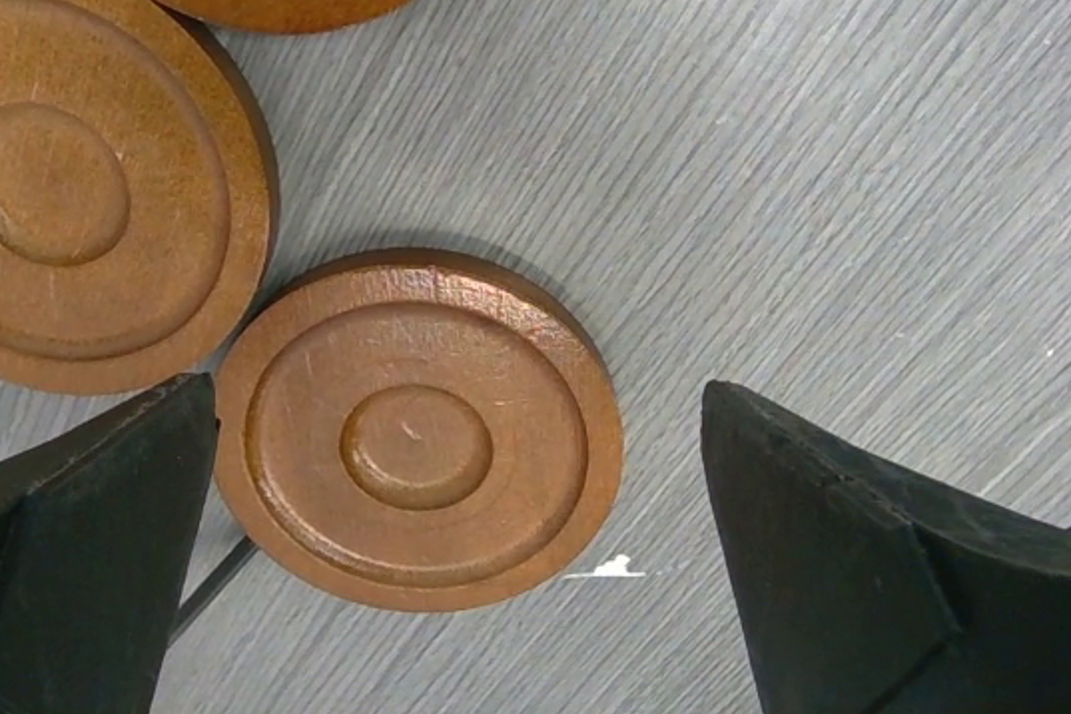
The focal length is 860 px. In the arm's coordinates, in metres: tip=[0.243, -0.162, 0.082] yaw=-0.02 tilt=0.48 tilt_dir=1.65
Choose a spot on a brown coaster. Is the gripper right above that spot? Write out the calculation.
Brown coaster: pixel (38, 146)
Spot straight below the gripper: (472, 269)
Error right in the picture ≈ -0.102 m
Error up in the picture ≈ 0.028 m
Picture right, in the arm's axes = (cos(yaw), sin(yaw)) = (cos(-0.02), sin(-0.02)) = (1.000, -0.020)
Picture up, in the arm's axes = (-sin(yaw), cos(yaw)) = (0.020, 1.000)
Move = error right × picture right + error up × picture up = -0.102 × (1.000, -0.020) + 0.028 × (0.020, 1.000) = (-0.101, 0.030) m
Goal = tip + move = (0.243, -0.162) + (-0.101, 0.030) = (0.142, -0.132) m
Distance to move = √((-0.101)² + 0.030²) = 0.105 m
Lined up (within 0.02 m)? 0.105 ≥ 0.02, so no
